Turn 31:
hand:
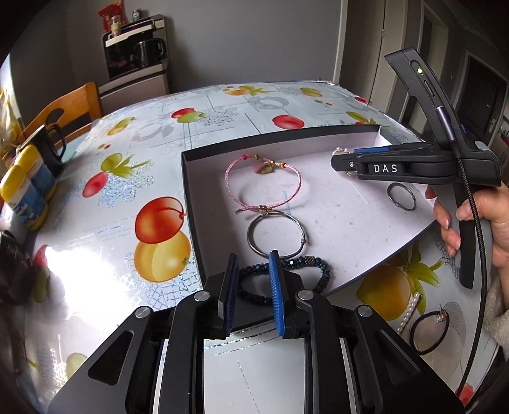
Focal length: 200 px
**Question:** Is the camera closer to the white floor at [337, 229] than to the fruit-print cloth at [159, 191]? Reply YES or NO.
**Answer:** YES.

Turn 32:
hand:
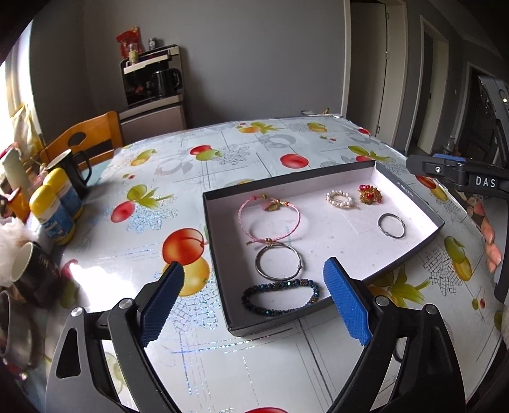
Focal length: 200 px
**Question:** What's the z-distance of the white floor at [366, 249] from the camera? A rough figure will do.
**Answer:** Approximately 8 in.

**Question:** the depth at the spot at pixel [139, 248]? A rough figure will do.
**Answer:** Approximately 9 in.

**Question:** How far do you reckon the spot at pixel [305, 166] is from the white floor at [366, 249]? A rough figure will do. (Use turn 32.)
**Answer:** Approximately 8 in.

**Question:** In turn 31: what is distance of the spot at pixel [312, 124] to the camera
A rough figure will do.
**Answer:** Approximately 12 in.

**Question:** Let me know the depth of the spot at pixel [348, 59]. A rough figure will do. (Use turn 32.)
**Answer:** Approximately 44 in.

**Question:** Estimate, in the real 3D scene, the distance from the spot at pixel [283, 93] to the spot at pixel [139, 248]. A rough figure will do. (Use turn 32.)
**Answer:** Approximately 57 in.

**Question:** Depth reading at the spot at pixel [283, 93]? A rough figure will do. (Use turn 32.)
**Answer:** Approximately 50 in.

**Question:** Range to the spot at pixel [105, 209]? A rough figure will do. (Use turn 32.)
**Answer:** Approximately 12 in.

